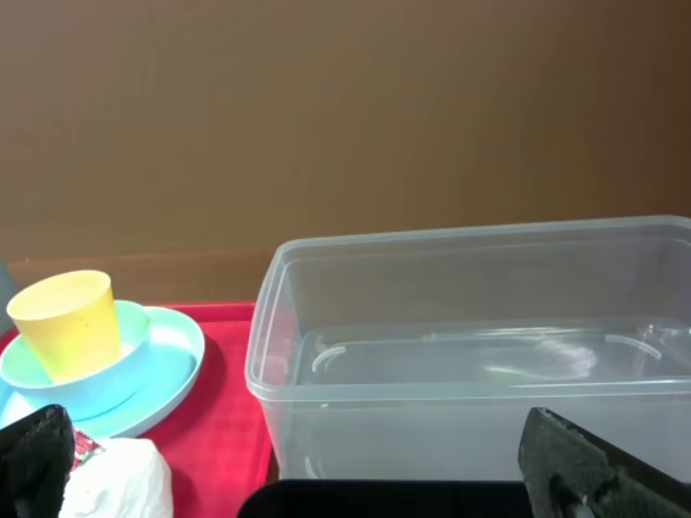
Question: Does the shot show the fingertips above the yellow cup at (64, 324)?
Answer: No.

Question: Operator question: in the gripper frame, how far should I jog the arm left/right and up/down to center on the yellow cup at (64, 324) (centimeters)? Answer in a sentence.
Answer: The in-plane displacement from the gripper axis to the yellow cup at (64, 324) amounts to 17.0 cm to the left and 11.4 cm down.

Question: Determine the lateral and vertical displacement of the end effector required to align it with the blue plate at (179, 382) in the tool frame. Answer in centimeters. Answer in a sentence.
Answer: The in-plane displacement from the gripper axis to the blue plate at (179, 382) amounts to 9.7 cm to the left and 17.8 cm down.

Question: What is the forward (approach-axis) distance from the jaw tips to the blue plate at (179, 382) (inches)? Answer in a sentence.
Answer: The fingertips would draw even with the blue plate at (179, 382) after a forward move of 9.0 in.

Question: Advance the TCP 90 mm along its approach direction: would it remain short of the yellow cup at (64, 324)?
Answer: yes

